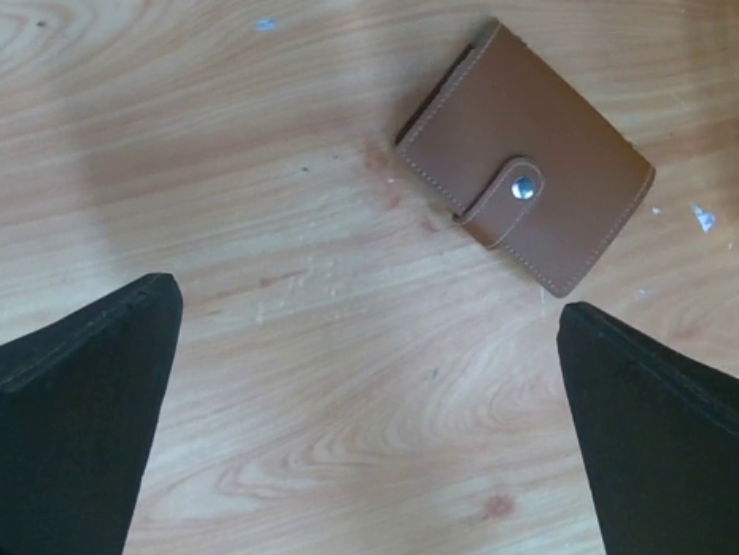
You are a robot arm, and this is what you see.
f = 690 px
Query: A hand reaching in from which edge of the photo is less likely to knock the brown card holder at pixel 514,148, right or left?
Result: left
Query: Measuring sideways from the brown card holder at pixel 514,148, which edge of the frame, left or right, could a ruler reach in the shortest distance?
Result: right
